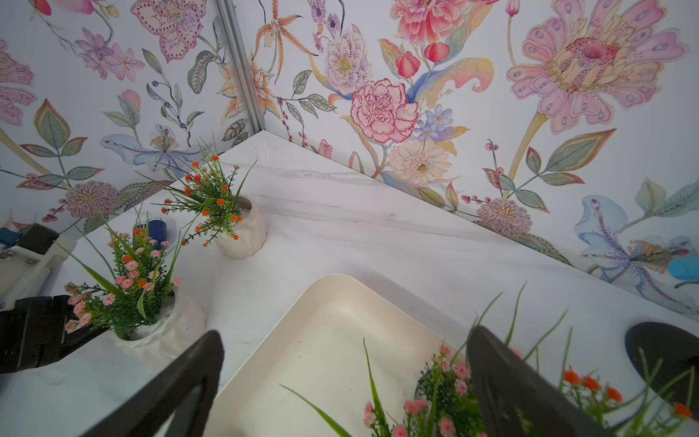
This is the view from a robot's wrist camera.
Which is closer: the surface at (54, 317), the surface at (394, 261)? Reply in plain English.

For the surface at (54, 317) versus the surface at (394, 261), closer to the camera is the surface at (54, 317).

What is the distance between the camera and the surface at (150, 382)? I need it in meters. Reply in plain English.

The photo places the surface at (150, 382) at a depth of 0.072 m.

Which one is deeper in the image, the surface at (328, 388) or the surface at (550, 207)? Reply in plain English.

From the camera's viewpoint, the farther of the surface at (550, 207) and the surface at (328, 388) is the surface at (550, 207).

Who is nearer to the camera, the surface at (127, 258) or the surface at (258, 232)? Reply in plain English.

Of the surface at (127, 258) and the surface at (258, 232), the shallower in depth is the surface at (127, 258).

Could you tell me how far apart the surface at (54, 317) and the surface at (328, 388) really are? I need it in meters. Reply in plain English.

Between the surface at (54, 317) and the surface at (328, 388), the distance is 0.321 m.

